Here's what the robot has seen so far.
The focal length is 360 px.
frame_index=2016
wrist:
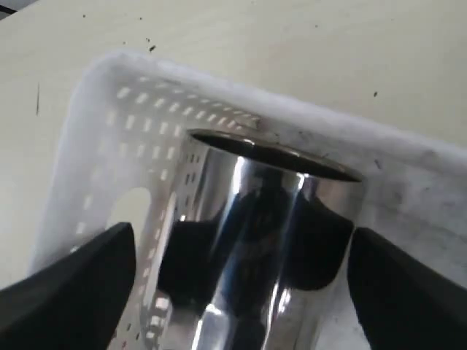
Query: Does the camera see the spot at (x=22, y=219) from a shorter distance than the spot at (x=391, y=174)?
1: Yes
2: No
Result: 2: No
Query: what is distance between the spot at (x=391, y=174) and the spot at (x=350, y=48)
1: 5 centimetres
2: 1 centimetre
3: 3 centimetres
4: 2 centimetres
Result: 1: 5 centimetres
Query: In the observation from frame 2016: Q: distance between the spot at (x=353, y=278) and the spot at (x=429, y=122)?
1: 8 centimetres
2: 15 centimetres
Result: 1: 8 centimetres
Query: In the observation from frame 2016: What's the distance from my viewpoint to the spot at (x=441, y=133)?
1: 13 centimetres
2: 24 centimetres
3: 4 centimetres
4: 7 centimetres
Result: 1: 13 centimetres
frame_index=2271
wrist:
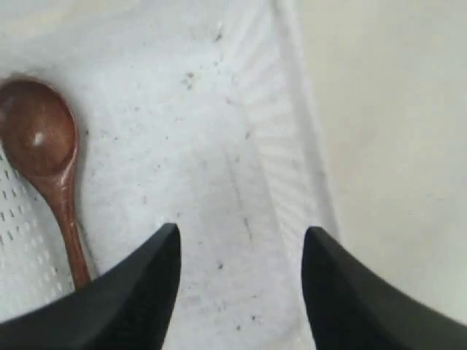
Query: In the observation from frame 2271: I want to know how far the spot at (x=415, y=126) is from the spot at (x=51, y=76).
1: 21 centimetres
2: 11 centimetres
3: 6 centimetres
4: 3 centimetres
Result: 1: 21 centimetres
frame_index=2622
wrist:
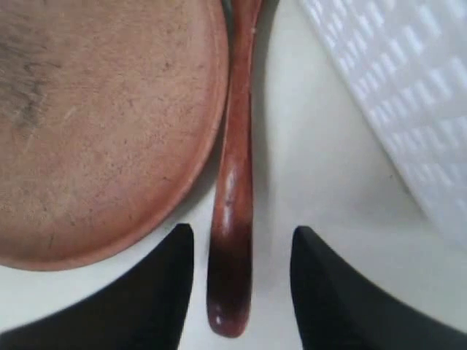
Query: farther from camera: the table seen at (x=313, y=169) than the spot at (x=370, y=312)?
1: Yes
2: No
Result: 1: Yes
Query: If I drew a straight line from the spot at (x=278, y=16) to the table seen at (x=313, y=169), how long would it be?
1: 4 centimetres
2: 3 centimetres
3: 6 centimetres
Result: 3: 6 centimetres
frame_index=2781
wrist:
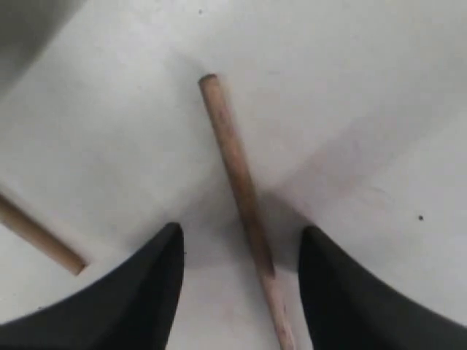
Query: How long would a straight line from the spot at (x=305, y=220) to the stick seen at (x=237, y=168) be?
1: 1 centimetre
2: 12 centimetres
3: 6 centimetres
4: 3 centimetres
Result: 4: 3 centimetres
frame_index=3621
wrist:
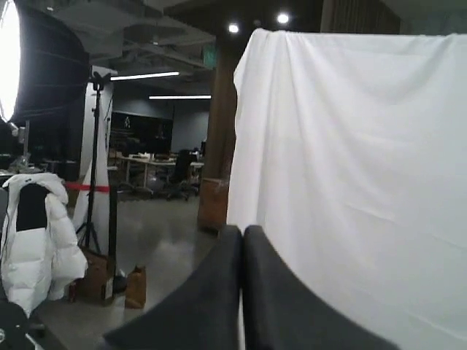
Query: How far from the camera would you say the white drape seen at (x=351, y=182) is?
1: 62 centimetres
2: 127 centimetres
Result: 2: 127 centimetres
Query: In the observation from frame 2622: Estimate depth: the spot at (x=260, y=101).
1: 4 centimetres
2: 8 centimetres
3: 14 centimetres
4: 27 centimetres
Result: 3: 14 centimetres
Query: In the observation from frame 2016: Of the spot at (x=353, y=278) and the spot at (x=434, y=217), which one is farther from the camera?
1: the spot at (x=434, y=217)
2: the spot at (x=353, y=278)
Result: 1: the spot at (x=434, y=217)
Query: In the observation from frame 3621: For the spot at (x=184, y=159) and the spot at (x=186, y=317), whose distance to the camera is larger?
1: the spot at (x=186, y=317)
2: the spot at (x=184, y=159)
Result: 2: the spot at (x=184, y=159)
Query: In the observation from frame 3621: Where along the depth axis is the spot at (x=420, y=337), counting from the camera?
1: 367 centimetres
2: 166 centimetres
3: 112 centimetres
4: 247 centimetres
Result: 3: 112 centimetres
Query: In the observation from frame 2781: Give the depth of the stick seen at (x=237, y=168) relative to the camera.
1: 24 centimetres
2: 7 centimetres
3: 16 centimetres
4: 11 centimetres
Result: 4: 11 centimetres
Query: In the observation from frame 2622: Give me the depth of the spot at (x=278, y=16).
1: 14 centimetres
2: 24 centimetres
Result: 1: 14 centimetres
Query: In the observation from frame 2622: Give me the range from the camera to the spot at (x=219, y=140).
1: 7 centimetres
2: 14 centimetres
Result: 2: 14 centimetres
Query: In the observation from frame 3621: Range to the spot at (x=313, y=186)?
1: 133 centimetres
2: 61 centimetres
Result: 1: 133 centimetres
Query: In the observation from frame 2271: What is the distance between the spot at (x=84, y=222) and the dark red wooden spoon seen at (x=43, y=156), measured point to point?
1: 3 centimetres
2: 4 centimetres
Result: 2: 4 centimetres
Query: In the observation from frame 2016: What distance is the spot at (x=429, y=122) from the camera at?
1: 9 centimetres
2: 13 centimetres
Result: 2: 13 centimetres
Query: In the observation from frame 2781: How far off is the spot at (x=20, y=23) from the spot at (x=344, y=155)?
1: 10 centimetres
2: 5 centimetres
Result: 1: 10 centimetres
